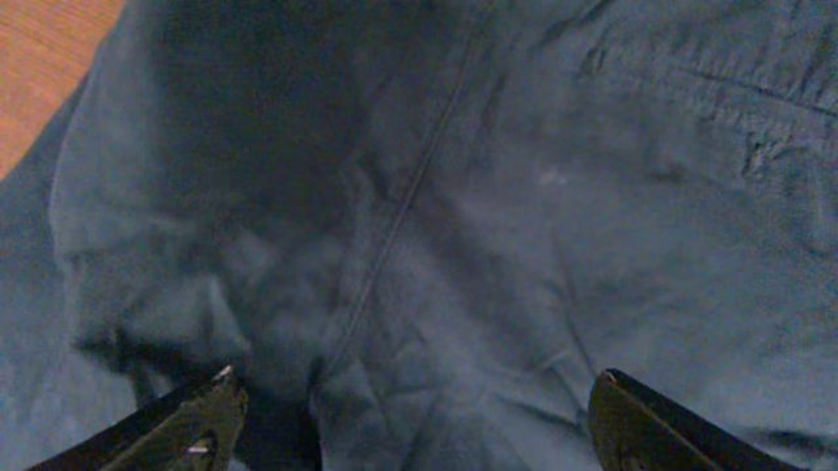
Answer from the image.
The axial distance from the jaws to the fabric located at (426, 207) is 11.4 centimetres.
